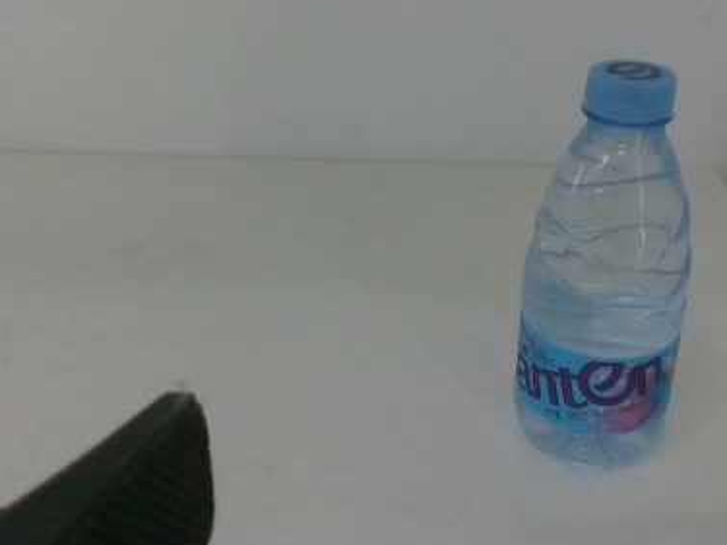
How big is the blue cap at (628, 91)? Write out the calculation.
Real size ≈ 3.0 cm
Edge pixels: (587, 86), (673, 98)
Size in the image = √((673 - 587)² + (98 - 86)²) = 87 px
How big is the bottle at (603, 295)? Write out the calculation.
Real size ≈ 16.8 cm
Edge pixels: (583, 466), (631, 60)
Size in the image = √((631 - 583)² + (466 - 60)²) = 409 px
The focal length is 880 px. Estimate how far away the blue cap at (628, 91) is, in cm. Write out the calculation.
Depth = focal length × real size / size in the image = 880 × 3.0 / 87 = 30.3 cm
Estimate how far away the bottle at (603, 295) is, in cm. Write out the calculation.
Depth = focal length × real size / size in the image = 880 × 16.8 / 409 = 36.1 cm
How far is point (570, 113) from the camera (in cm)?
65.0
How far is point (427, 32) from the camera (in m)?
0.620
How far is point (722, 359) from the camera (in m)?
0.455
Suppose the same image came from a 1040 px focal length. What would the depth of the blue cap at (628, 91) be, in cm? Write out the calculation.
Depth = focal length × real size / size in the image = 1040 × 3.0 / 87 = 35.9 cm
